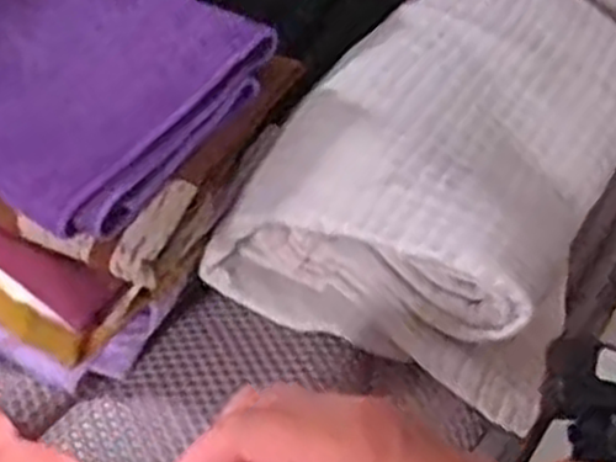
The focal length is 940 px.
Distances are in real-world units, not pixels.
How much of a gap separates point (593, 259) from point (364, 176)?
0.141 meters

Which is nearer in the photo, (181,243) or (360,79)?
(181,243)

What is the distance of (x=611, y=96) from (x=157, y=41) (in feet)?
0.827

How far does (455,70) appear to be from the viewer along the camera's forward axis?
50.7 centimetres

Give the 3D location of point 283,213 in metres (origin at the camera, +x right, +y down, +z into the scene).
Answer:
(-0.011, -0.008, 0.448)

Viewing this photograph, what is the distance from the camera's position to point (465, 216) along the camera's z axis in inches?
17.18

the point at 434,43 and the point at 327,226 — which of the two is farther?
the point at 434,43

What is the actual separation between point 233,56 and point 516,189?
15.4cm

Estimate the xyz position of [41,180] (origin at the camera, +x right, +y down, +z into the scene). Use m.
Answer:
(-0.111, -0.022, 0.420)

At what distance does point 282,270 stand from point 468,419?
12.4 cm

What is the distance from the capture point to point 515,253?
0.434 meters

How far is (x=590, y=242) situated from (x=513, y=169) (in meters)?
0.063

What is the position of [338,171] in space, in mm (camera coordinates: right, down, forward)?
(15, -29, 456)

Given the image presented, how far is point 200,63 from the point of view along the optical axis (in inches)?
17.65

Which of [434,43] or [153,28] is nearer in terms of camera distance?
[153,28]

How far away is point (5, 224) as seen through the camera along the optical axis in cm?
44.2

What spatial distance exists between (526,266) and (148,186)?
17.6 cm

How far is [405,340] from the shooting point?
467 mm

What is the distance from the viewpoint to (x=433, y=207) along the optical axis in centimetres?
43.9

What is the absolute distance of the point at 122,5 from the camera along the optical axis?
47.5 centimetres

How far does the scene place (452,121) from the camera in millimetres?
486
